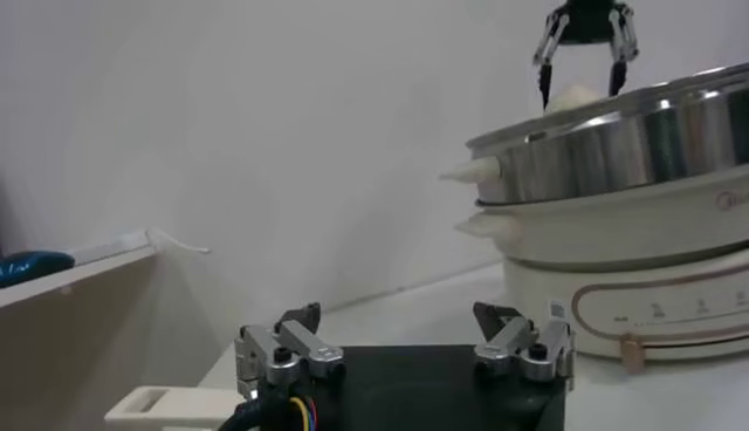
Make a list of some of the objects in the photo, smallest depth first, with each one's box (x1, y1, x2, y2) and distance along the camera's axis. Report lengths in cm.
white electric steamer pot: [458, 64, 749, 369], 30.1 cm
white plastic handle: [104, 386, 245, 431], 32.2 cm
white plastic handle: [455, 213, 521, 244], 37.4 cm
white plastic handle: [439, 157, 501, 184], 38.8 cm
white power strip: [67, 230, 151, 266], 70.1 cm

